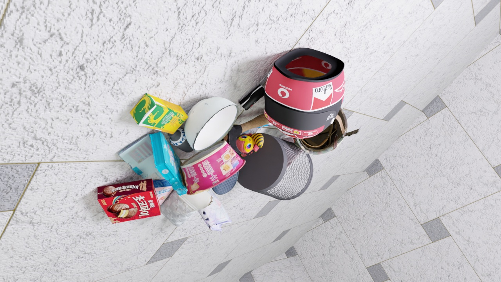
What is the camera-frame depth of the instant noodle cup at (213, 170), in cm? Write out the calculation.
Opposite edges: (186, 192), (245, 160)
Physical span parallel to the image plane: about 17.7 cm
Span in the image = sqrt((245 - 186)^2 + (192 - 160)^2) = 67 px
Focal length: about 360 px
Depth = focal length * physical span / span in the image = 360 * 17.7 / 67 = 95.1 cm
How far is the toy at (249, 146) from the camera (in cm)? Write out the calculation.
Opposite edges: (235, 143), (263, 143)
Physical span parallel to the image plane: about 8.8 cm
Span in the image = 263 - 235 = 28 px
Depth = focal length * physical span / span in the image = 360 * 8.8 / 28 = 113.1 cm
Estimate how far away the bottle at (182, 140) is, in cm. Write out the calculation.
Opposite edges: (178, 128), (190, 152)
Physical span parallel to the image plane: about 6.7 cm
Span in the image = sqrt((190 - 178)^2 + (152 - 128)^2) = 27 px
Depth = focal length * physical span / span in the image = 360 * 6.7 / 27 = 89.3 cm
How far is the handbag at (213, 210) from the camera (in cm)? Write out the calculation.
Opposite edges: (209, 189), (229, 222)
Physical span parallel to the image plane: about 13.4 cm
Span in the image = sqrt((229 - 209)^2 + (222 - 189)^2) = 39 px
Depth = focal length * physical span / span in the image = 360 * 13.4 / 39 = 123.7 cm
